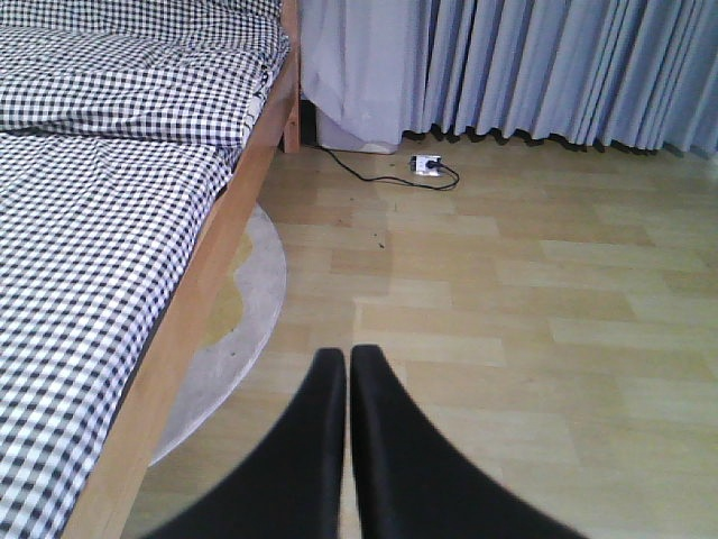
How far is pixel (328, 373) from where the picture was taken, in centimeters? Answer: 10.3
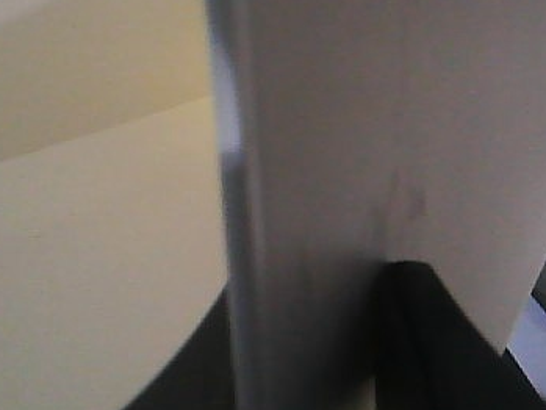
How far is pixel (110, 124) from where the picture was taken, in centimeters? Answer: 46.5
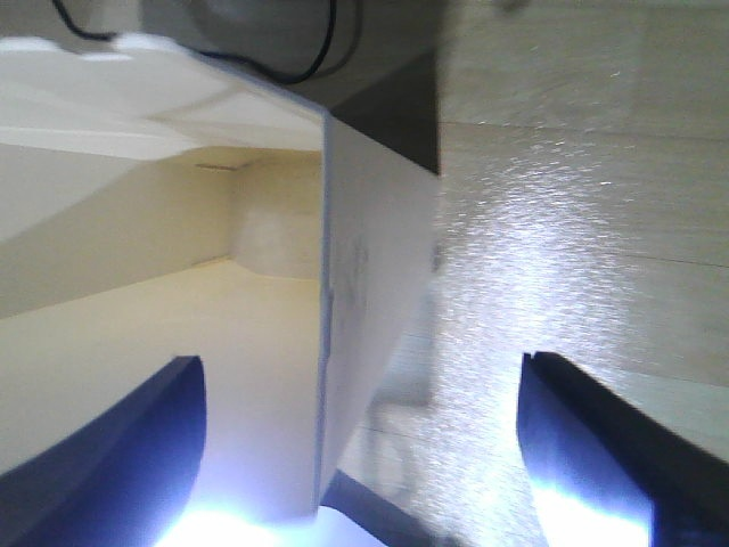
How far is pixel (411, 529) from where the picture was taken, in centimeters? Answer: 72.5
